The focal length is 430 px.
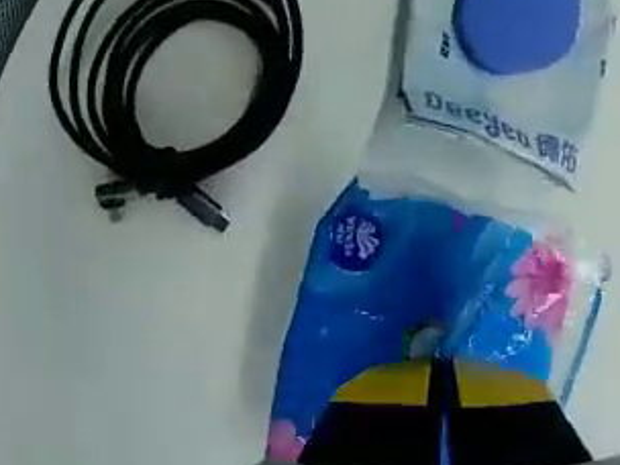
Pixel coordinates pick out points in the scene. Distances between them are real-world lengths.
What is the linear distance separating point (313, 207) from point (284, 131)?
37 millimetres

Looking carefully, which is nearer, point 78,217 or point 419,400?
point 419,400

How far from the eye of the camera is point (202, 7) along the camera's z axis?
18.6cm

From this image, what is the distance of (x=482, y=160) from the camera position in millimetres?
204

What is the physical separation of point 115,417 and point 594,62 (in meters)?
0.326

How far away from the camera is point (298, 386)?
0.138 metres

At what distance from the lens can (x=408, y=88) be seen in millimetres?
187

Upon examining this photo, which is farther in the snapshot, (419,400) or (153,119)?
(153,119)

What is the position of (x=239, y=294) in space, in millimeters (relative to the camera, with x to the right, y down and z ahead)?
(-33, 28, 195)

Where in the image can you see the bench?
[88, 368]

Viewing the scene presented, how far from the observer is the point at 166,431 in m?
0.191

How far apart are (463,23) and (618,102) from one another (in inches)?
4.81

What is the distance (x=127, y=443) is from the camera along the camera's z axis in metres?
0.188

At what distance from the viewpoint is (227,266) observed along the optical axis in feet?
0.639

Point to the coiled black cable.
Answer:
(174, 68)

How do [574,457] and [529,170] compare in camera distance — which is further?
[529,170]

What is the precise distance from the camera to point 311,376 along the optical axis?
13.6 cm

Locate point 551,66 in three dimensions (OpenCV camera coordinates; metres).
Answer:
(0.128, -0.090, 0.194)

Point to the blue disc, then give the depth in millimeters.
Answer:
(512, 21), 192 millimeters

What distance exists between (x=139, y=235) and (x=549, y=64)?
228mm
